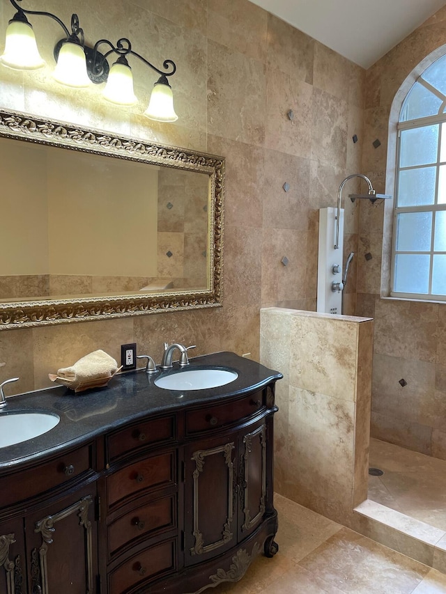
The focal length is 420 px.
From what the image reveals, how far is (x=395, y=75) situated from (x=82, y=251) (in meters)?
2.77

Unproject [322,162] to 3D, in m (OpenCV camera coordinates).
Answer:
(0.72, -0.97, 3.01)

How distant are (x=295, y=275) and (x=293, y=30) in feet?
5.18

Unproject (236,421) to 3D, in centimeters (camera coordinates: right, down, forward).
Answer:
(6, 54, 180)

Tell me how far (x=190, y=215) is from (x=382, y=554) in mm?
1983

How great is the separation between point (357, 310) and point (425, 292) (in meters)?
0.54

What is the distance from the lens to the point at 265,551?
2055mm

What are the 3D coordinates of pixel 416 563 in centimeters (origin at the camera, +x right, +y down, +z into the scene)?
(94, 129, 203)

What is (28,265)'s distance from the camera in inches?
65.7

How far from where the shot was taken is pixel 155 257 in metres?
2.09

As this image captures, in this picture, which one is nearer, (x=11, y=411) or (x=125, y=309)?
(x=11, y=411)

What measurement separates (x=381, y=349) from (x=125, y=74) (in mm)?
2702

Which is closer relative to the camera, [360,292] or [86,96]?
[86,96]

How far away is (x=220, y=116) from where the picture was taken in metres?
2.32

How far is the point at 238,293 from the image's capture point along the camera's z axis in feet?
8.21

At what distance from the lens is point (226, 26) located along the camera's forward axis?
7.56 ft

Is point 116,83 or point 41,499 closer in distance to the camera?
point 41,499

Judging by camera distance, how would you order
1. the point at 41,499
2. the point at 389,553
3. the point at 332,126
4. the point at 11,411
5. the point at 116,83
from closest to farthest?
1. the point at 41,499
2. the point at 11,411
3. the point at 116,83
4. the point at 389,553
5. the point at 332,126

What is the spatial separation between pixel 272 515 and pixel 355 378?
2.61 feet

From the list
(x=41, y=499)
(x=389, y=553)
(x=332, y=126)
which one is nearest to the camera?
(x=41, y=499)

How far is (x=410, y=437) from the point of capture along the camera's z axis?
3217 millimetres

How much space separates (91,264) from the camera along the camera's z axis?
1.85 metres

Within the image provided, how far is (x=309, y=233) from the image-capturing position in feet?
9.70
